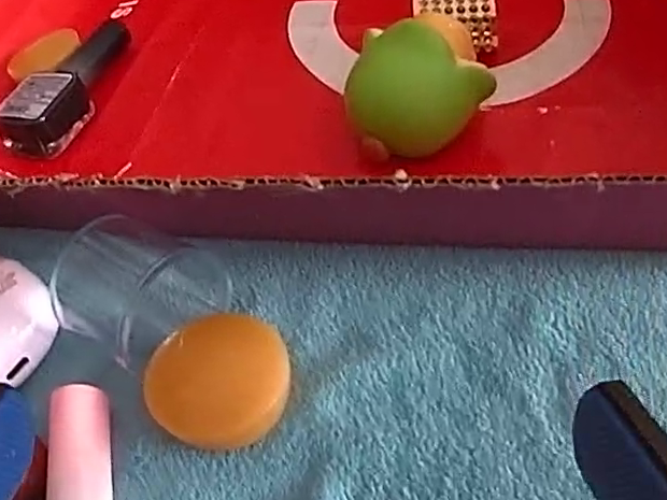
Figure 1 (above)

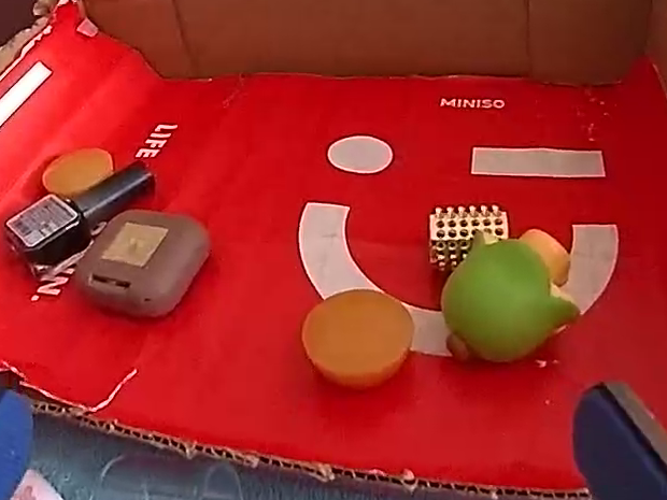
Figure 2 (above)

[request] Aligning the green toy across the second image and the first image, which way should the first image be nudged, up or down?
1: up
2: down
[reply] 2
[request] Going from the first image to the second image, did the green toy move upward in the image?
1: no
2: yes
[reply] 1
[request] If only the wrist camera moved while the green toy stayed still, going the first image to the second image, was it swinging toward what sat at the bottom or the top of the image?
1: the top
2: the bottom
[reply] 1
